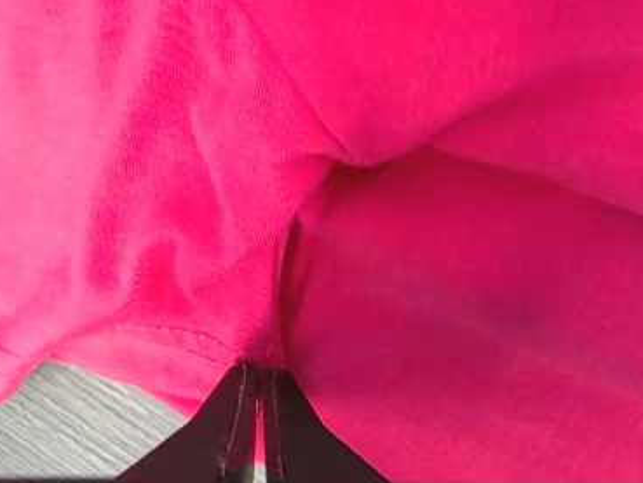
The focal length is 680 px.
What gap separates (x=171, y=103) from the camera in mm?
126

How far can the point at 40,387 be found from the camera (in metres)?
0.182

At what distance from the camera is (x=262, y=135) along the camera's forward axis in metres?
0.121

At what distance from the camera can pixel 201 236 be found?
133 millimetres

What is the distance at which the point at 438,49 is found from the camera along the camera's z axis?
4.31 inches

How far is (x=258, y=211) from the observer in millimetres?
127

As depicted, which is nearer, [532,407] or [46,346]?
[532,407]

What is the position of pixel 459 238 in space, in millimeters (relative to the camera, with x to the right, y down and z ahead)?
(25, 0, 126)

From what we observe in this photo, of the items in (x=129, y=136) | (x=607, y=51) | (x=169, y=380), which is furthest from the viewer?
(x=169, y=380)

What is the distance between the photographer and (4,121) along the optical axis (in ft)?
0.479

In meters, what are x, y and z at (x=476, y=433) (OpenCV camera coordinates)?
(0.032, 0.039, 0.139)

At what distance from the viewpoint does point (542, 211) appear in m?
0.122

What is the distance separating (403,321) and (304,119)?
0.146 feet

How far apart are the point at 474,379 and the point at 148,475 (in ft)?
0.244

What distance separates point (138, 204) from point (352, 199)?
0.042 m

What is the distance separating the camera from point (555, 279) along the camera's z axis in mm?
123

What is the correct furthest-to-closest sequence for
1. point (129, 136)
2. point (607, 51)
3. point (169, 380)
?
point (169, 380) → point (129, 136) → point (607, 51)

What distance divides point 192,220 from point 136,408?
65mm

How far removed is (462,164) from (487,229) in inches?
0.48

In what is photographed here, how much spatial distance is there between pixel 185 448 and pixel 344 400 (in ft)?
0.196

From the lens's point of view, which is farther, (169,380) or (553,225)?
(169,380)

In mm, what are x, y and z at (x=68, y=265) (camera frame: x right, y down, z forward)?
(-56, 5, 148)

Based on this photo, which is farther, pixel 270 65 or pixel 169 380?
pixel 169 380
